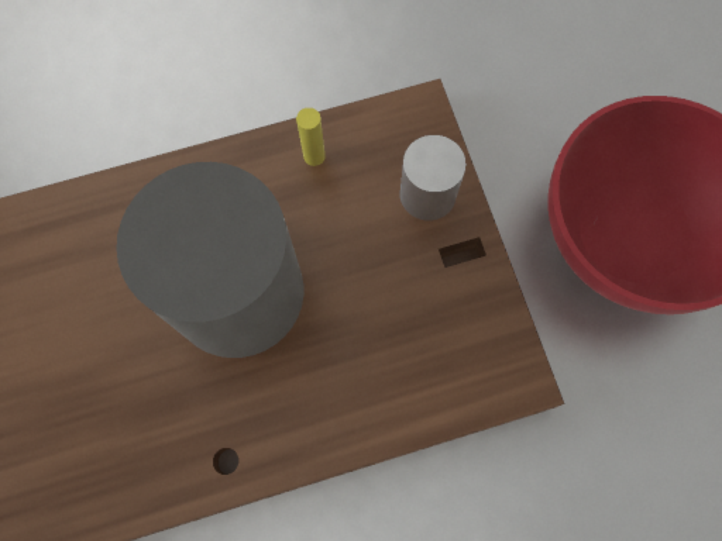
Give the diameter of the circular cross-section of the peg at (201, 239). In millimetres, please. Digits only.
52
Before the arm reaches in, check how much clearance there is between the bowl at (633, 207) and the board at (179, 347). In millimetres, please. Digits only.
19
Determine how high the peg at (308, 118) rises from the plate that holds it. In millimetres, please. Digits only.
32
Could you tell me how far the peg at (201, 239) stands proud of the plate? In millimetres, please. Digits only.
63
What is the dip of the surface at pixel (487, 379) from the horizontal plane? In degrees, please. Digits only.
0
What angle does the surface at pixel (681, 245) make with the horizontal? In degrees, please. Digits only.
1
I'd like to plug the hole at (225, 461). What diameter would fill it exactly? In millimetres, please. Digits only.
10
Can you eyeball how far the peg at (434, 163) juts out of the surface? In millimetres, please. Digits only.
29
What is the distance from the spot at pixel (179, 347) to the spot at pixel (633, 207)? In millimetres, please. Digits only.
195
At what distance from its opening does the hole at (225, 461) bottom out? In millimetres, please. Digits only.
11
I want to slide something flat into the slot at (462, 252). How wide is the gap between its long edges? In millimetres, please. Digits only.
8
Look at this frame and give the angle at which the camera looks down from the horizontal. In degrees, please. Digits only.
73
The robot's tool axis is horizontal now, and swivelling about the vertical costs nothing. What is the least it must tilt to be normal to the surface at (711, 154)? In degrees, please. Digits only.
23
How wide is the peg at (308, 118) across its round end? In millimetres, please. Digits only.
9
